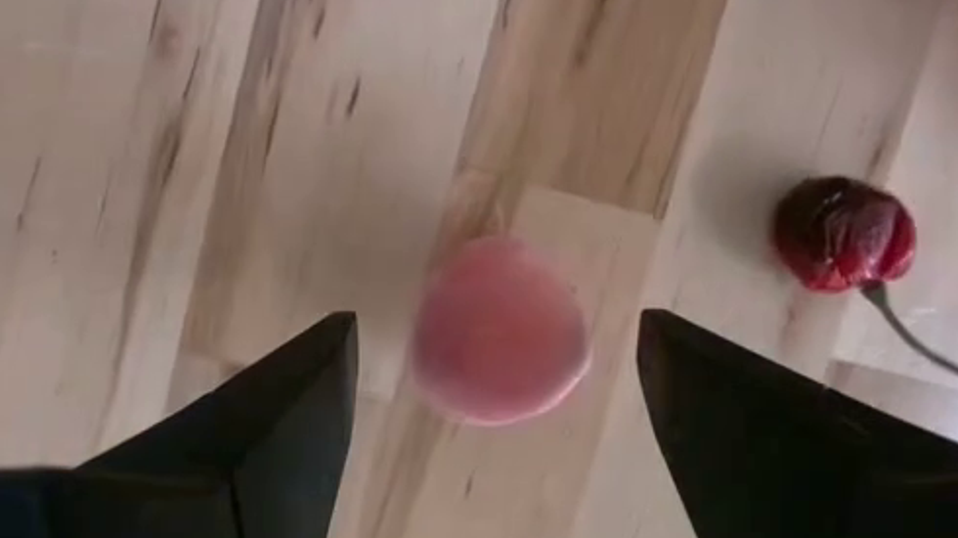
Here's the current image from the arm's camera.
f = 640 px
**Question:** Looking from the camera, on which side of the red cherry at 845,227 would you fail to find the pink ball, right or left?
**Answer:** right

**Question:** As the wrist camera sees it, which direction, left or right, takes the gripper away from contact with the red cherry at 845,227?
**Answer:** left

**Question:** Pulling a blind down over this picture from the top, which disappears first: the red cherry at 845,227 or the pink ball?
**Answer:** the red cherry

